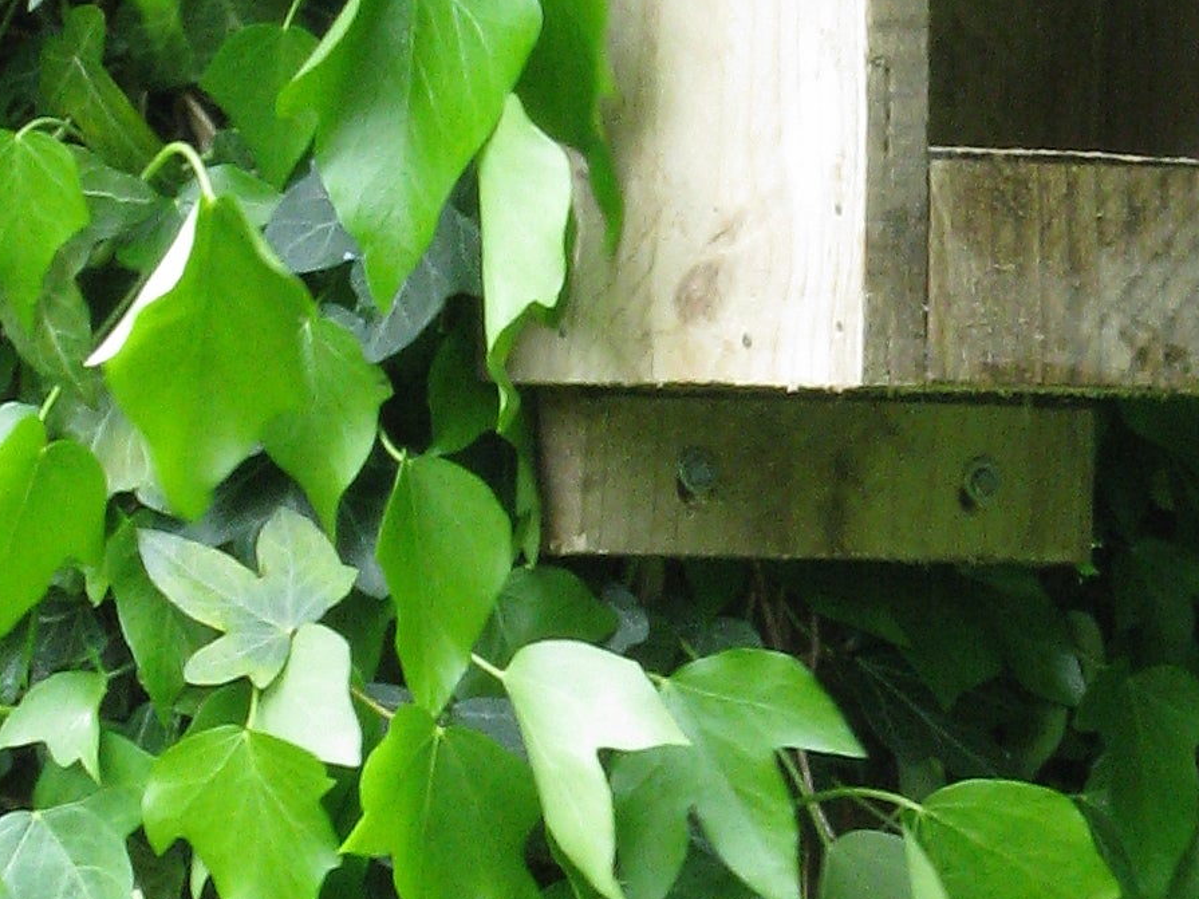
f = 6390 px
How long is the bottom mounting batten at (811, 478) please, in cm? About 14.1cm.
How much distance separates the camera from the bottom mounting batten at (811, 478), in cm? About 164.7cm.
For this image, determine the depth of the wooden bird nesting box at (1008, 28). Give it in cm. About 170.7cm.
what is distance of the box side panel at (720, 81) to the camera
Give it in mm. About 1590mm.
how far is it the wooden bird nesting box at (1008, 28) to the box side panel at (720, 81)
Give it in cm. About 13.9cm.
